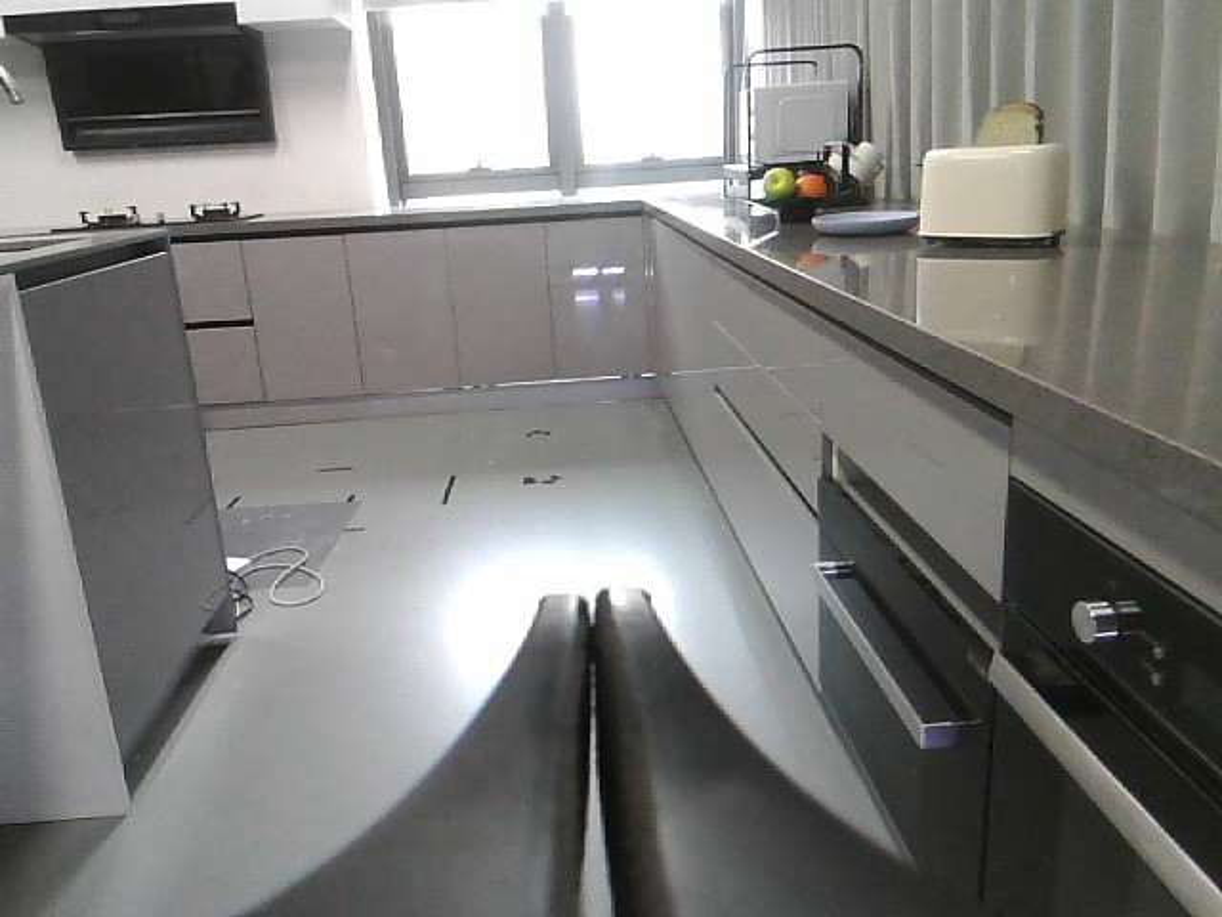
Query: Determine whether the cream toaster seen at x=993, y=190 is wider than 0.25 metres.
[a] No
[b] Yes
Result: [a]
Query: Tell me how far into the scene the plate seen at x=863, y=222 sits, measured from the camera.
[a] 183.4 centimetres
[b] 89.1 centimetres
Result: [a]
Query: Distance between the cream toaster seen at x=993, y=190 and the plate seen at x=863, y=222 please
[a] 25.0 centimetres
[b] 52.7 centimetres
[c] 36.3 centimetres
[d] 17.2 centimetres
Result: [c]
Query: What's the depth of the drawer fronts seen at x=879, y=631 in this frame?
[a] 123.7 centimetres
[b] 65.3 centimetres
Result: [a]
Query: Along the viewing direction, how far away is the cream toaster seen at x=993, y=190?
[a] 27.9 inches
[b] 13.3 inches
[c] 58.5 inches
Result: [c]
